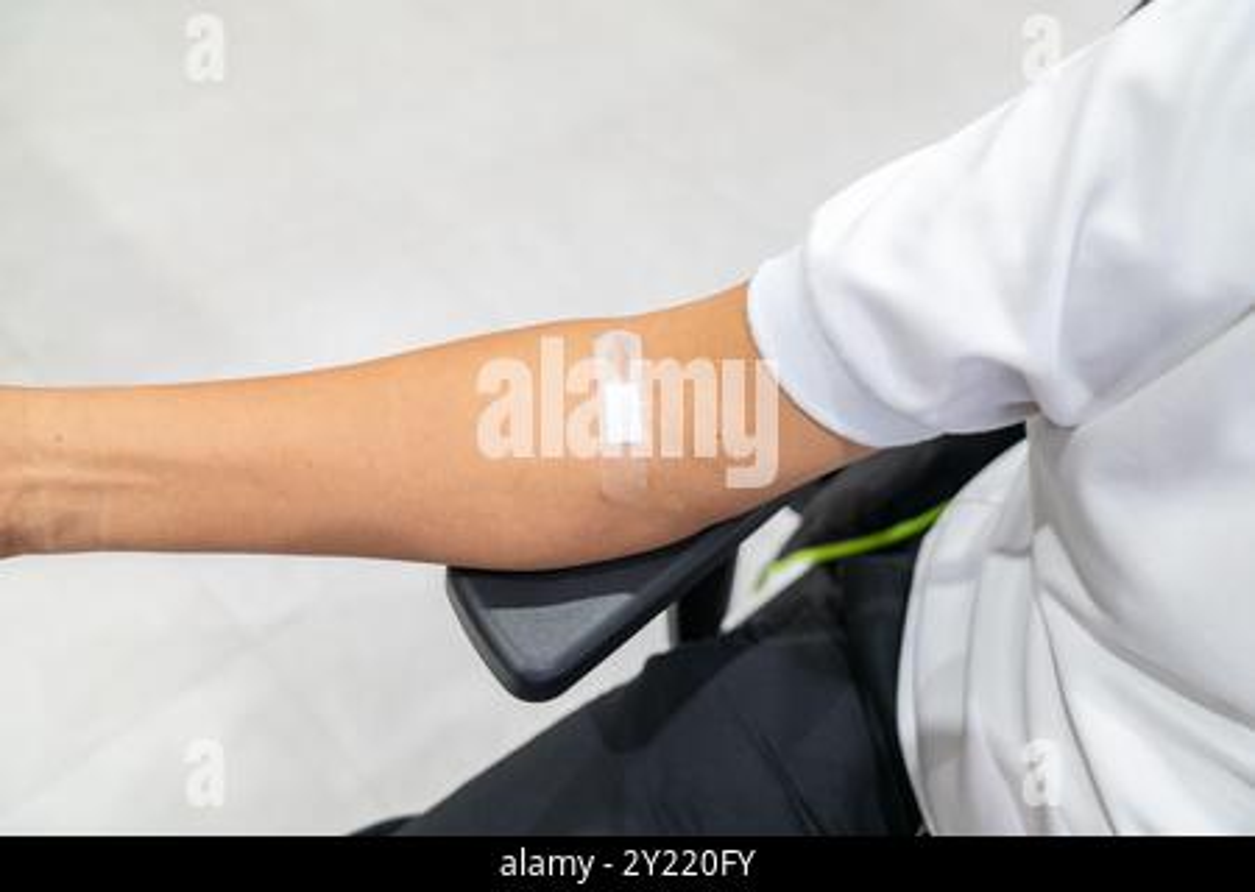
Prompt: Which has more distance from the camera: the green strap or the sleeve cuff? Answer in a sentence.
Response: The more distant is the green strap.

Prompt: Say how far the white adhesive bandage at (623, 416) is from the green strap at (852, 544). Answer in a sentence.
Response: That's roughly 8.0 inches.

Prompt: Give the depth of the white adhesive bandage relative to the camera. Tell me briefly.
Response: Maybe 30.0 inches.

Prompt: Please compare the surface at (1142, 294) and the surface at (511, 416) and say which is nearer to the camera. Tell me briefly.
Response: The surface at (1142, 294), it seems.

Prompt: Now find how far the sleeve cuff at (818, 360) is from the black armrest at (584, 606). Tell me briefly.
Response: Just about 5.8 inches.

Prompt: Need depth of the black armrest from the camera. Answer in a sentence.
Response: I'd say 30.3 inches.

